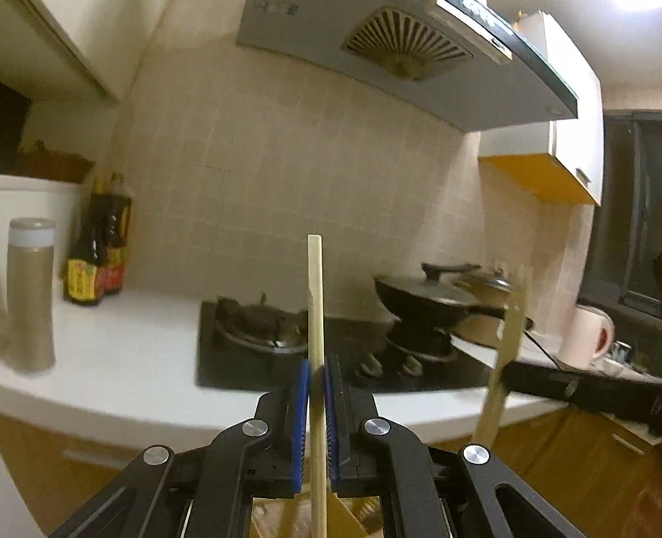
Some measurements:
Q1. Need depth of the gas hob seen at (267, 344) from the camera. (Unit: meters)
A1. 0.583 metres.

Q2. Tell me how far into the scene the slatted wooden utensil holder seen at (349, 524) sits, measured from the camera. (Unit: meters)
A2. 0.211 metres.

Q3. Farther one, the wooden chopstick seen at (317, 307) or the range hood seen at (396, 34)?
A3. The range hood.

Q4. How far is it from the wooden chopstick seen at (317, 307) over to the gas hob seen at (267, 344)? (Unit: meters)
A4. 0.480 metres.

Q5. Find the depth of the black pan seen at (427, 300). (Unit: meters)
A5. 0.684 metres.

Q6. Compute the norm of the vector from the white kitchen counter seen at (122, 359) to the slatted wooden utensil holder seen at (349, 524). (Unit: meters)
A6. 0.389 metres.

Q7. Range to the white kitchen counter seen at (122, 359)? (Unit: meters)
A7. 0.390 metres.

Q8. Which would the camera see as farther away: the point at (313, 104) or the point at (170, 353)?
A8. The point at (313, 104).

